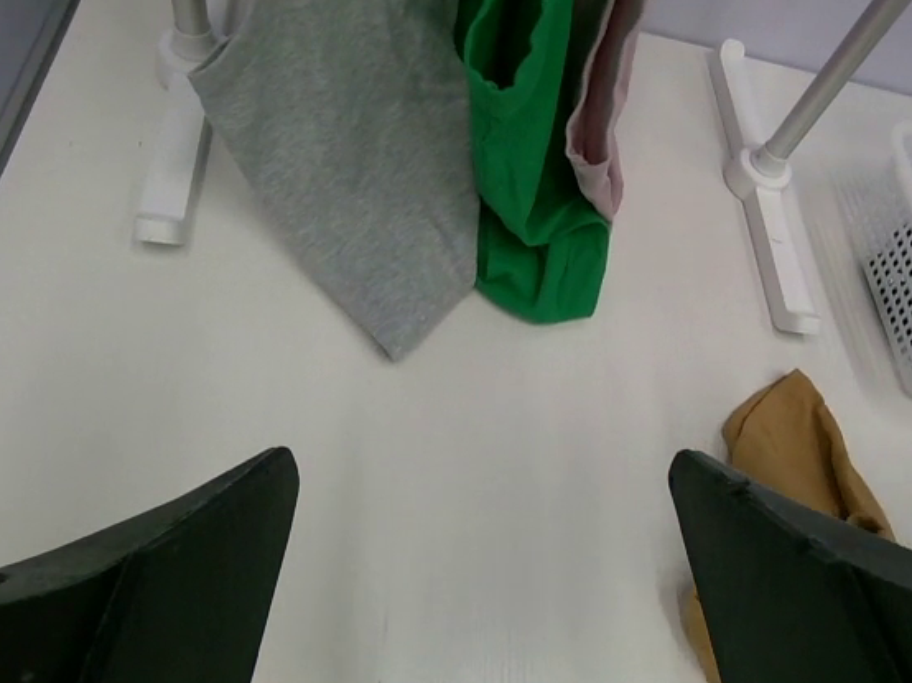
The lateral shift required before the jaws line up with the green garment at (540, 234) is 0.031 m to the right.
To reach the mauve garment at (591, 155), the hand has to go right.
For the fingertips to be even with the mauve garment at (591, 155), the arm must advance 0.283 m.
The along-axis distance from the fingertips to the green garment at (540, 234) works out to 0.300 m.
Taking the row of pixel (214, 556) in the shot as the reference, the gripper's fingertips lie above it.
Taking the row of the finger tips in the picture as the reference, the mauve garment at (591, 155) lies above it.
